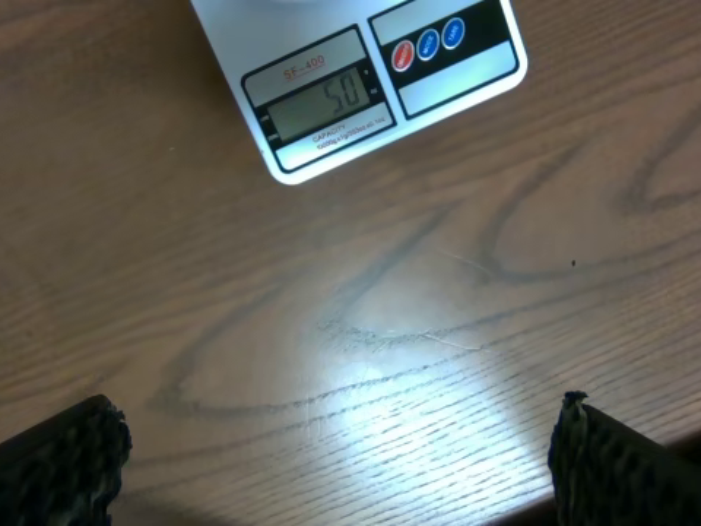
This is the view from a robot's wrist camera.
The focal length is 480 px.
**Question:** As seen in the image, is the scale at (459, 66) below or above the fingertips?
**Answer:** above

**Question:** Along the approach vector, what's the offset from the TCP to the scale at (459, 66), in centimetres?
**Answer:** about 20.1 centimetres

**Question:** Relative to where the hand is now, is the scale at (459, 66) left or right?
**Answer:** right

